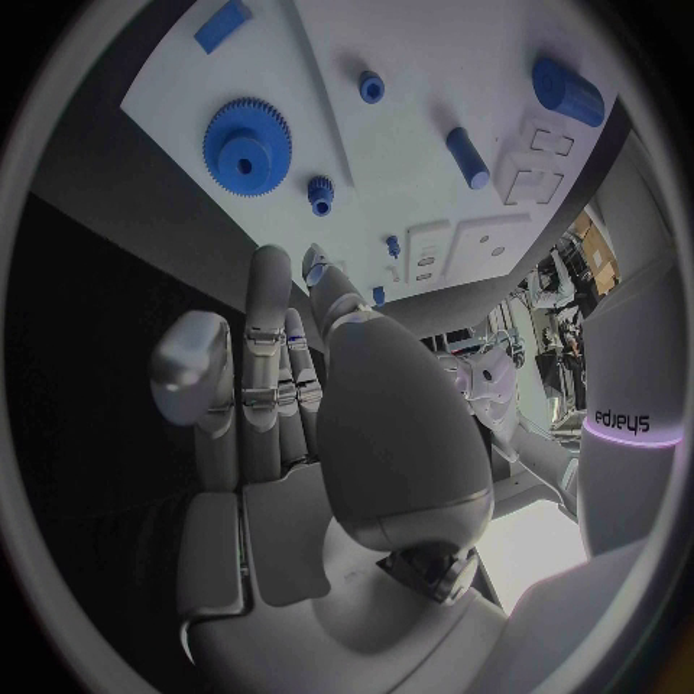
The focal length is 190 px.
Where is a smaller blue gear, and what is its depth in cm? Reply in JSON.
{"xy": [321, 191], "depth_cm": 13.1}
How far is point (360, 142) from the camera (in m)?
0.101
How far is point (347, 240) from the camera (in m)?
0.206
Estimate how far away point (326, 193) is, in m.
0.132
